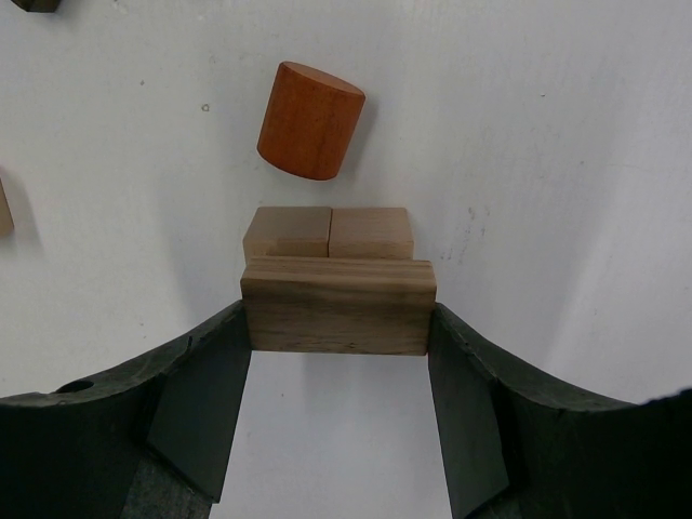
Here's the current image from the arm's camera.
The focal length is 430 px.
the cylinder seen at <311, 119> camera distance: 12.9 cm
the long block seen at <337, 306> range from camera: 13.3 cm
camera distance difference the spot at <651, 124> vs the spot at <235, 357>: 2.9 cm
distance to the spot at <610, 349> minus distance to the spot at <283, 55>: 6.6 cm
depth margin the spot at <304, 452> over the spot at <167, 233>: 7.2 cm
the spot at <81, 410> depth from viewpoint: 5.8 cm
distance from the cylinder seen at <311, 119> to the long block seen at <337, 306>: 5.8 cm
